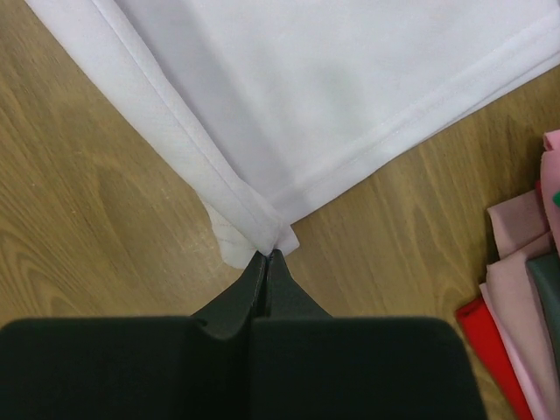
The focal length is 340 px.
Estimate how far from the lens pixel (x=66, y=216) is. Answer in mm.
About 182 mm.
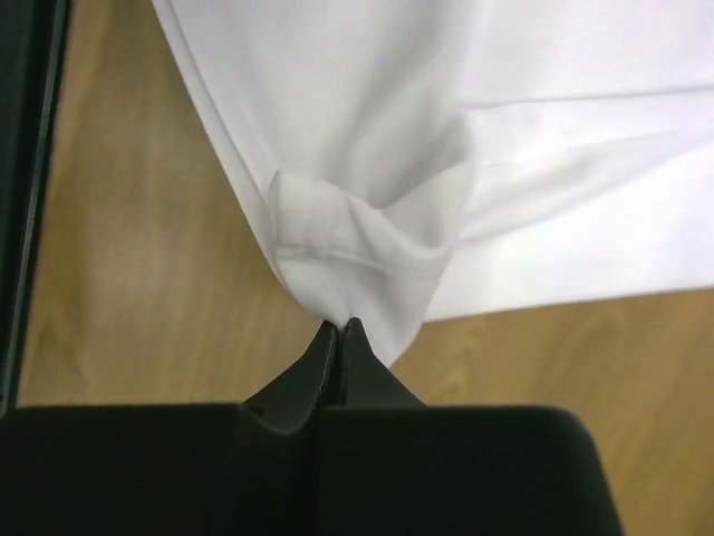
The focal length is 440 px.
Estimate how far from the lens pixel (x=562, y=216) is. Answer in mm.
About 194 mm.
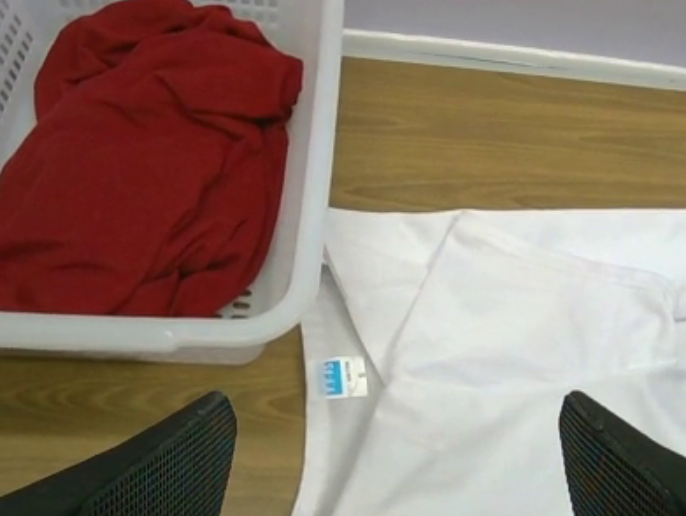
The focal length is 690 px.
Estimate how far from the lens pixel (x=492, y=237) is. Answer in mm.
About 479 mm.
